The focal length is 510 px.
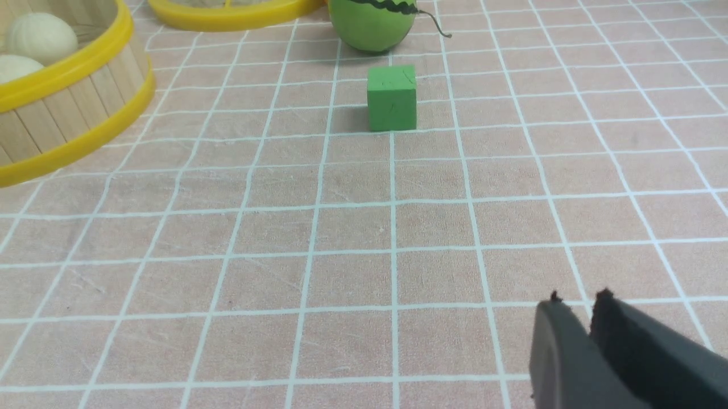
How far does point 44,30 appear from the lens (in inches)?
15.86

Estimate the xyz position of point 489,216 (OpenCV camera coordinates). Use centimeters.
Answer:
(6.8, 0.1, 30.5)

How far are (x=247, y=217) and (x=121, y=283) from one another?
0.078 meters

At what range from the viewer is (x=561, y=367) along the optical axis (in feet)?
0.284

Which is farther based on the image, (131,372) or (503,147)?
(503,147)

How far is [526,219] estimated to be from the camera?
0.987 feet

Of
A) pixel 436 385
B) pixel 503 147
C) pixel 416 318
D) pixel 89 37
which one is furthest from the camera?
pixel 89 37

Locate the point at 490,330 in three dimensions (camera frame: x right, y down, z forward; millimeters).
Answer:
(56, 56, 249)

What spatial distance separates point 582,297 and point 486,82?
0.706ft

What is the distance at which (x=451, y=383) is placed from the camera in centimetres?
23.1

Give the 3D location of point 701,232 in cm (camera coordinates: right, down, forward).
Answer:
(17.9, 1.0, 28.5)

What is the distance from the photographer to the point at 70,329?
0.875ft

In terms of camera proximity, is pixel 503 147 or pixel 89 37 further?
pixel 89 37

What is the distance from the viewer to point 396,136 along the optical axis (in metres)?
0.371

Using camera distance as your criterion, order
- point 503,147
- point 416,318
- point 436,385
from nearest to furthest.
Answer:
1. point 436,385
2. point 416,318
3. point 503,147

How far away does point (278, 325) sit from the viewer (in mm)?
260

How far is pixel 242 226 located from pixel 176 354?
0.289ft

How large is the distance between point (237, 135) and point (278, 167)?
5.5cm

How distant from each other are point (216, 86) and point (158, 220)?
164mm

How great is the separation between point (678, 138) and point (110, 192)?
380 millimetres

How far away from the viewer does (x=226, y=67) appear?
1.524 feet

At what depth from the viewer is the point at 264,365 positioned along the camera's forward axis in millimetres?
244
